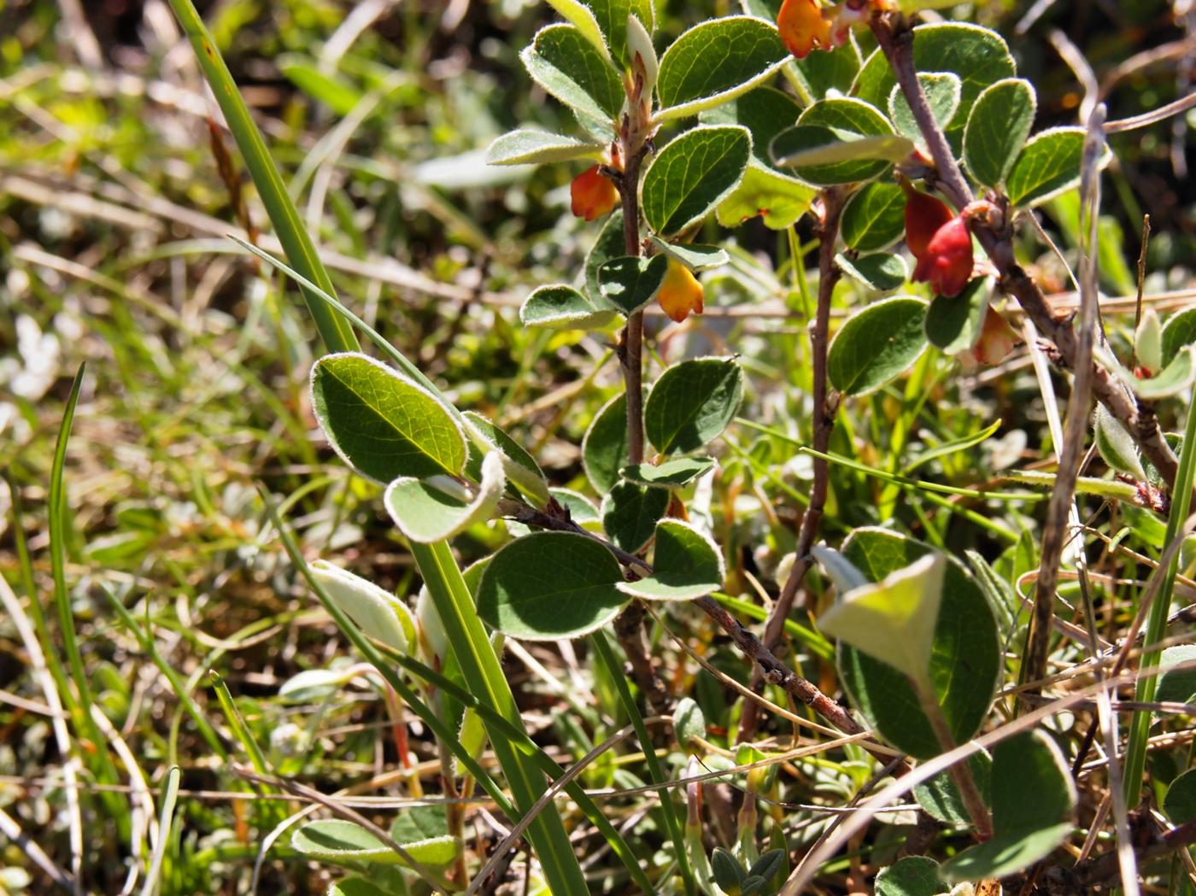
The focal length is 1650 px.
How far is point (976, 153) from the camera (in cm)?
23.7
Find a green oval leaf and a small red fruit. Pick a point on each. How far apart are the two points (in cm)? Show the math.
Green oval leaf: pixel (948, 653), depth ~ 22.4 cm
Small red fruit: pixel (947, 259), depth ~ 22.8 cm
Offset across the image ~ 5.4 cm
Depth offset = 22.8 - 22.4 = 0.4 cm
Distance = sqrt(offset across the image**2 + depth offset**2) = sqrt(5.4**2 + 0.4**2) = 5.4 cm
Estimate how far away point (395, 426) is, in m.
0.236
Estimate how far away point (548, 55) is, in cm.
24.9
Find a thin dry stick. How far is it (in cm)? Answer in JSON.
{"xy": [1072, 424], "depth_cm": 22.2}
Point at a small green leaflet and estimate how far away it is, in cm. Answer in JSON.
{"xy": [384, 420], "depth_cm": 23.6}
